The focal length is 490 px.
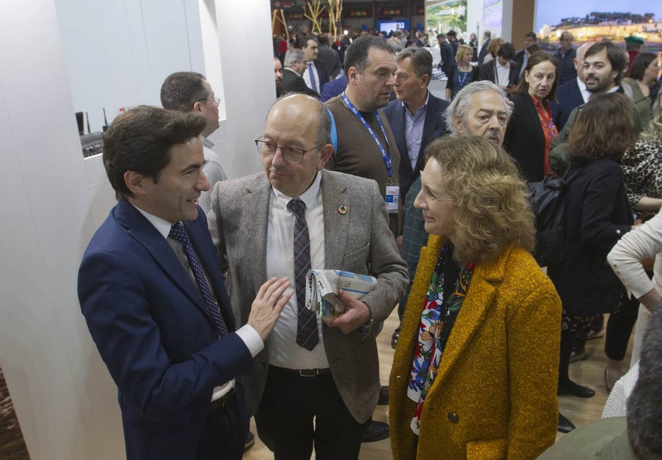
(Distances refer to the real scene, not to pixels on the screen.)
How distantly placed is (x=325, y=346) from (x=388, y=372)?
1977mm

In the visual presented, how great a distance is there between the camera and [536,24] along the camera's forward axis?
10852 mm

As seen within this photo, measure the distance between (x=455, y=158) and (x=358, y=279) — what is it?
484mm

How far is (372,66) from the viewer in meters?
3.02

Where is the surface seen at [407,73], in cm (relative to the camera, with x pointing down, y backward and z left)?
(-114, -355, -56)

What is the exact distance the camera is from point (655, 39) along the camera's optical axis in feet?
34.1

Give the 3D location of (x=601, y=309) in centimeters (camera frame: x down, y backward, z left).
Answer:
(45, -272, -152)

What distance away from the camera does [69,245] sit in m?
2.22

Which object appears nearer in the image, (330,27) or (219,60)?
(219,60)

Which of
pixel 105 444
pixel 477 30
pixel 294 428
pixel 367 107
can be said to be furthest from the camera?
pixel 477 30

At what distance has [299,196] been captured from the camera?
66.5 inches

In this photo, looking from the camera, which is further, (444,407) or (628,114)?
(628,114)

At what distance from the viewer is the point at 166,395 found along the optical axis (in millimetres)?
1253

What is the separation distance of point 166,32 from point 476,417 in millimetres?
4169

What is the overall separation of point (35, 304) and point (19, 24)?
1147mm

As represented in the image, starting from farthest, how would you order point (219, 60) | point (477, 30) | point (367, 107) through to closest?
point (477, 30) > point (219, 60) > point (367, 107)

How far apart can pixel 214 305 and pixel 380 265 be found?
0.62m

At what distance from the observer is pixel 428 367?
1665 mm

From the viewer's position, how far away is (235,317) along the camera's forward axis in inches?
70.3

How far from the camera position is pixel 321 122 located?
1652 millimetres

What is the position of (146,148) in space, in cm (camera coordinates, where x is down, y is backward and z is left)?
(-22, -131, 50)

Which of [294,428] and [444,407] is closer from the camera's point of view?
[444,407]

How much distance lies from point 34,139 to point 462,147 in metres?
1.72
